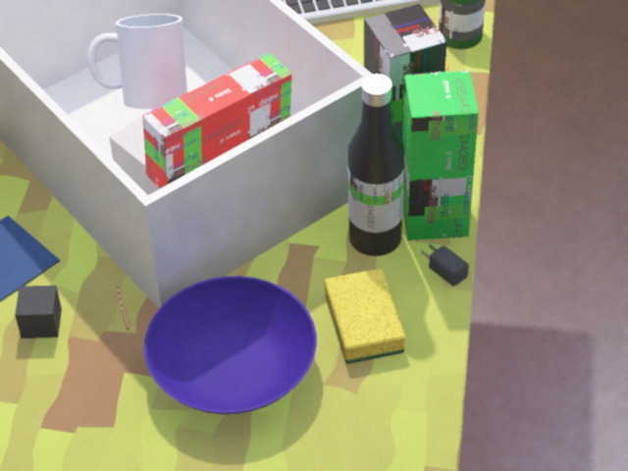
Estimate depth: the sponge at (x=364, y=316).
1.56 m
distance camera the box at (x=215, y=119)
1.58 m
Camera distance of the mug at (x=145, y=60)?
1.68 m
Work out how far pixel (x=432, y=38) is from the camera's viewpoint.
1.59 m
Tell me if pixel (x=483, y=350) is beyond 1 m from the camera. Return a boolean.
true
